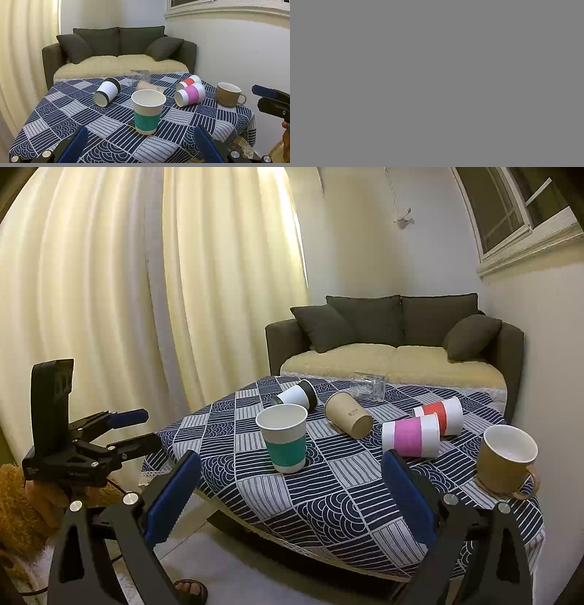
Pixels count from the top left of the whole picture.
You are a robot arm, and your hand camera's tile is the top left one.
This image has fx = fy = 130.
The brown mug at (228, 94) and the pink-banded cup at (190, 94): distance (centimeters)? 15.0
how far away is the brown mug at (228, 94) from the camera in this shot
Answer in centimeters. 39.6
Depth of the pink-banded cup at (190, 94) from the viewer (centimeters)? 40.7
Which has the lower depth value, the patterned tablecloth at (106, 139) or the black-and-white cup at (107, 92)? patterned tablecloth
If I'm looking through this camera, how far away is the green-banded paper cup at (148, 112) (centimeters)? 26.6
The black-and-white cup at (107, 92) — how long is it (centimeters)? 11.0
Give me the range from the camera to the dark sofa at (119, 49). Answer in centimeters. 145.2
